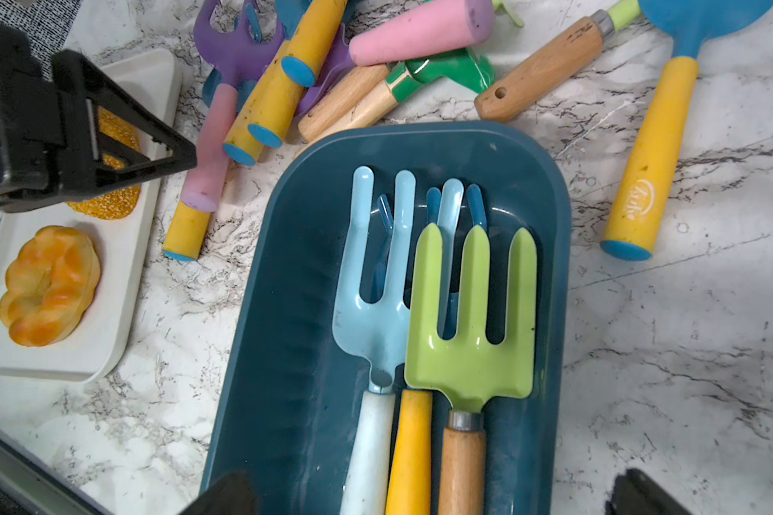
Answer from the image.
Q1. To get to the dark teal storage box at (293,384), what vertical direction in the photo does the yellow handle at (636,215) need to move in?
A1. down

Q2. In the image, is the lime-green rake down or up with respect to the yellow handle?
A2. down

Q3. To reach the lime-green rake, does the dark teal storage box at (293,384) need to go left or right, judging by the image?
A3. right

